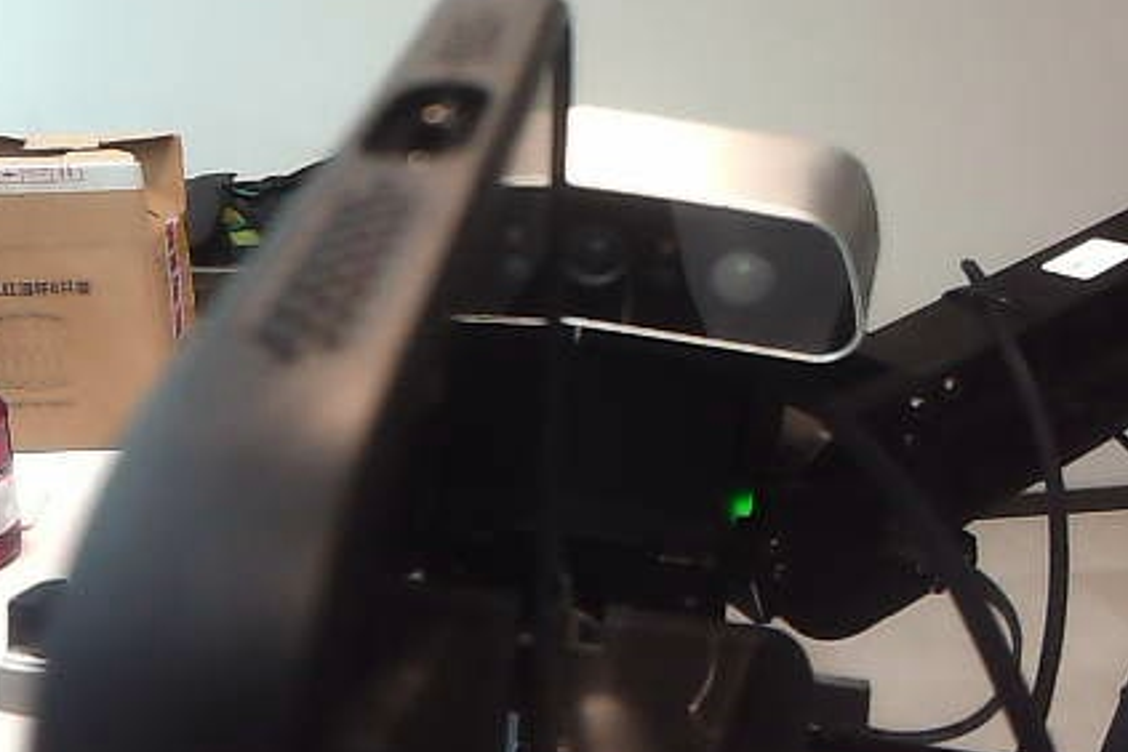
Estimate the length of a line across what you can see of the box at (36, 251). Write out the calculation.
True span ≈ 31.0 cm
Opposite edges: (27, 137), (52, 448)
Apparent span = √((52 - 27)² + (448 - 137)²) = 312 px
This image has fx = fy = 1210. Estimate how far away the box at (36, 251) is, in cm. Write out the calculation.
Distance from the camera = focal length · true span / apparent span = 1210 · 31.0 / 312 = 120.2 cm
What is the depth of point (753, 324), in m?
0.18
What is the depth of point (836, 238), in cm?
16.5
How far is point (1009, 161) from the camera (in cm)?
183.9
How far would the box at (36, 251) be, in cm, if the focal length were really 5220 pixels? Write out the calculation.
Distance from the camera = focal length · true span / apparent span = 5220 · 31.0 / 312 = 518.7 cm
